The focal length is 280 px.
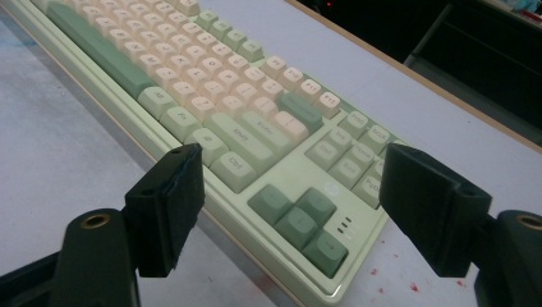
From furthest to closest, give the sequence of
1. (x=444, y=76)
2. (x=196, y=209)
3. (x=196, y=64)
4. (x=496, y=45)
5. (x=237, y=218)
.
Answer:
1. (x=444, y=76)
2. (x=496, y=45)
3. (x=196, y=64)
4. (x=237, y=218)
5. (x=196, y=209)

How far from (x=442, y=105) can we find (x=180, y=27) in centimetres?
34.3

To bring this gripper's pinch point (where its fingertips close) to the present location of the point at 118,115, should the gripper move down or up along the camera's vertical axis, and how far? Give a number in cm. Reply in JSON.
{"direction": "up", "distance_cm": 3.1}

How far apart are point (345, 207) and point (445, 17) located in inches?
62.20

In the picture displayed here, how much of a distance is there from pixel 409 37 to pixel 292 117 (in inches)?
62.29

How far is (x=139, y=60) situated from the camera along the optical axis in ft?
0.649

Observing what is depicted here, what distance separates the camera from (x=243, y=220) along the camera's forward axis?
14.6 centimetres

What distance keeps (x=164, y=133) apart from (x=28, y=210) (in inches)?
2.97

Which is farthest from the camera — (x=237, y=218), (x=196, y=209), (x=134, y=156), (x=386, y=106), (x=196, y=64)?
(x=386, y=106)

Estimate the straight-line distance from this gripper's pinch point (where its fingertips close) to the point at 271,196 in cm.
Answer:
4.3

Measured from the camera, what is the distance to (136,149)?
180 millimetres

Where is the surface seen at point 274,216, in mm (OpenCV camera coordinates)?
(2, 33, 146)

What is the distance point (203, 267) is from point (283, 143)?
0.282ft

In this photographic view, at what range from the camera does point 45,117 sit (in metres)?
0.176

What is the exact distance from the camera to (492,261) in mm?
63

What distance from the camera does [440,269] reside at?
0.073m

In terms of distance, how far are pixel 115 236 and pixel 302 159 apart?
0.135 m

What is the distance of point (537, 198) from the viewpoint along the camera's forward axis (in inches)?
11.37

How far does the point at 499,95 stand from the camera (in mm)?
1337

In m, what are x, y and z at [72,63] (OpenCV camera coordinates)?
(-0.139, -0.063, 0.193)

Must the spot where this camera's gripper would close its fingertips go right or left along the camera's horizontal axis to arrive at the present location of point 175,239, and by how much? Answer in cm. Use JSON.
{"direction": "left", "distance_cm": 3.4}

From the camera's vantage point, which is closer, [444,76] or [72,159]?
[72,159]

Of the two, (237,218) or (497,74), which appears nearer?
(237,218)

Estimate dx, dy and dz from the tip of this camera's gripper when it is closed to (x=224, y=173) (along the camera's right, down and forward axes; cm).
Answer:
(-3.5, 0.5, 4.4)

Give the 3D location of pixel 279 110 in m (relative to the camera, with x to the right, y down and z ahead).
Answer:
(0.007, -0.032, 0.210)

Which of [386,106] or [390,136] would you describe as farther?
[386,106]

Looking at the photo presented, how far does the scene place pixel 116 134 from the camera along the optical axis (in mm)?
184
